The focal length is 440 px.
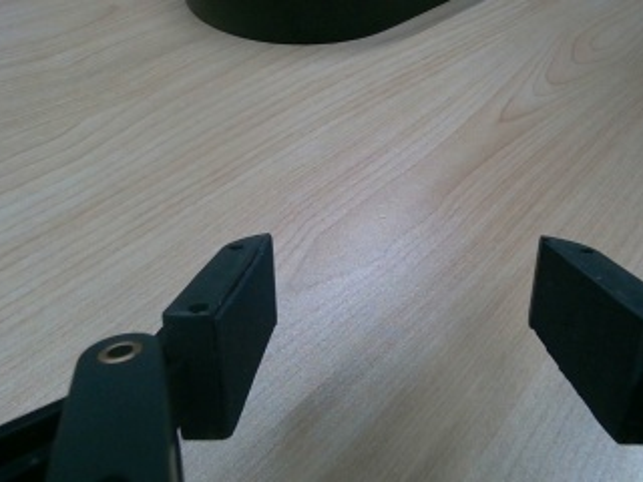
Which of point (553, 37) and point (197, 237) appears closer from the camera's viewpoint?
point (197, 237)

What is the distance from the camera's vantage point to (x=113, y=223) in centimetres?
16.2

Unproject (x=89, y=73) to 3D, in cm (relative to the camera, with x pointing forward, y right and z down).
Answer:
(22.4, -11.3, -8.2)

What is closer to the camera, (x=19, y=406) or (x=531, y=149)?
(x=19, y=406)

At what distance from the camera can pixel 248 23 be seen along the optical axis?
236 mm

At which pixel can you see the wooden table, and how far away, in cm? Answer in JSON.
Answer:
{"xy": [388, 151], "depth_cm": 18.4}

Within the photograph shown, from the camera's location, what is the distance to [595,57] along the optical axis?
9.01 inches

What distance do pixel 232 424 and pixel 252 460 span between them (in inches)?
1.75

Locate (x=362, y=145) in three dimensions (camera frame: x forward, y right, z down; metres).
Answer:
(0.186, 0.018, -0.041)

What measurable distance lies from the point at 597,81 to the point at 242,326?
0.755 ft

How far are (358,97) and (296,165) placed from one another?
56 millimetres

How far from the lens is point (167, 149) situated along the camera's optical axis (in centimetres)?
18.7

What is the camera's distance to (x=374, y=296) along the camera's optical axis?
5.53 inches

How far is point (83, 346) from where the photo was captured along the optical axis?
5.25 inches

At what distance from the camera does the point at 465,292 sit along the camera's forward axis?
14.0 cm

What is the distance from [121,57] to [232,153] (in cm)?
10.0

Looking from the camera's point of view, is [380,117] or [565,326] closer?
[565,326]

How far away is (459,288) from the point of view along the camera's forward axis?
141 millimetres
